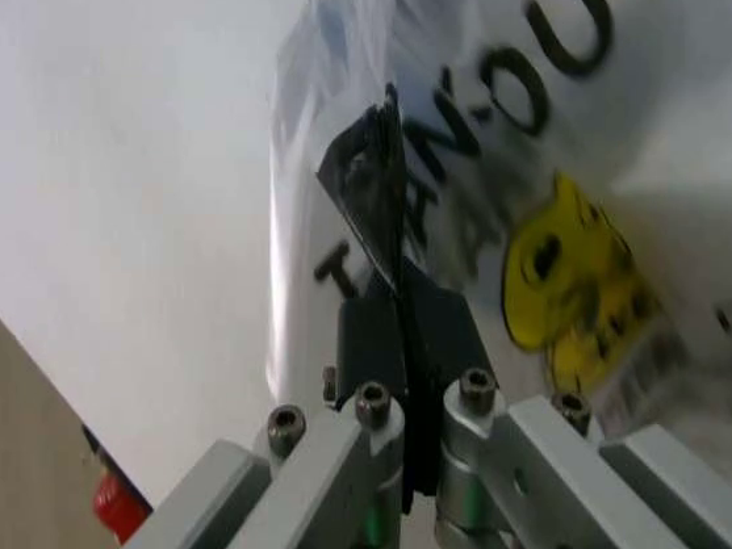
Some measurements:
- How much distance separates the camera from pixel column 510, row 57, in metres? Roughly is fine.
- around 0.21 m
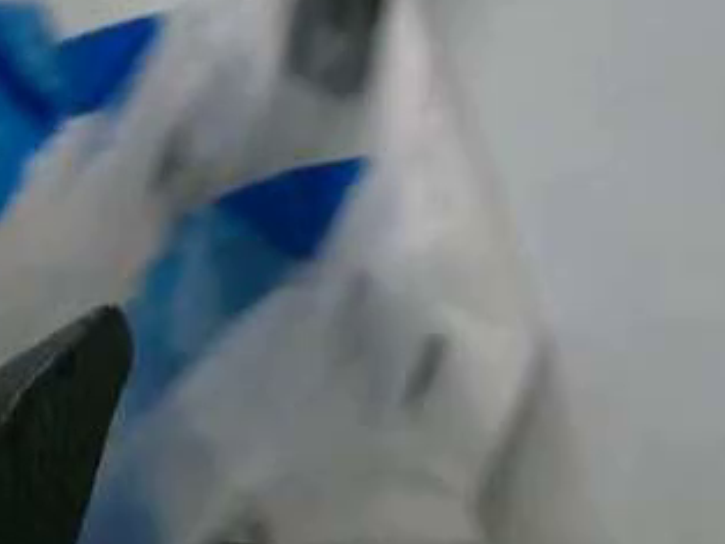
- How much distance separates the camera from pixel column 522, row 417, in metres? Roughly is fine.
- around 0.37 m
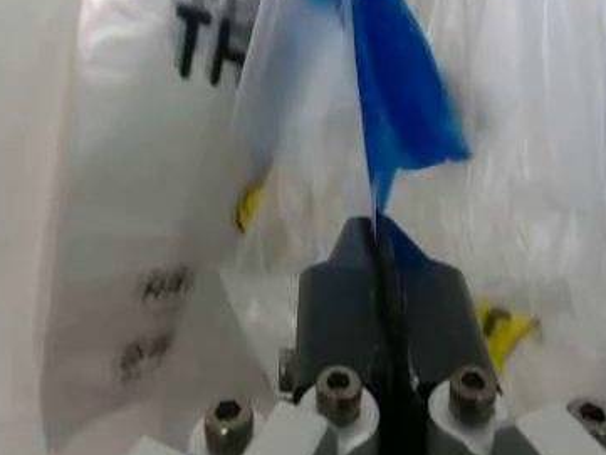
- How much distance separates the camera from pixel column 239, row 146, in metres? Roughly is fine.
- around 0.33 m
